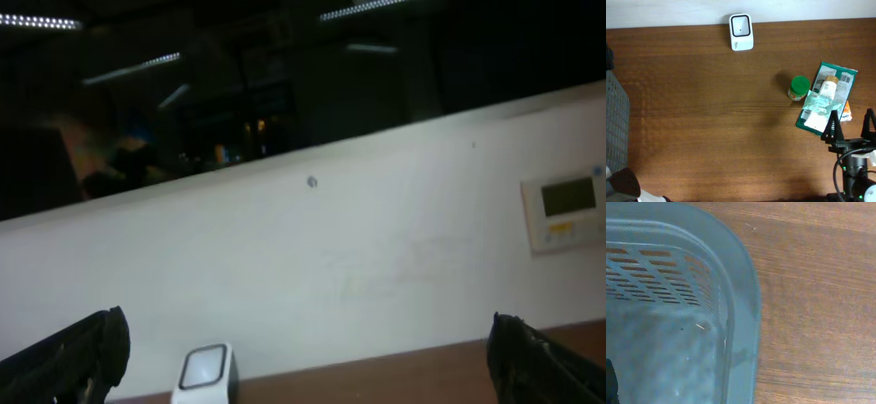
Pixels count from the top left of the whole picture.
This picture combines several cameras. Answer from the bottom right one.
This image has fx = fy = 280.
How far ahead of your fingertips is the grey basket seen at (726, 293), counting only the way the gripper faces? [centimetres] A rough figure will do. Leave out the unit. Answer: 8
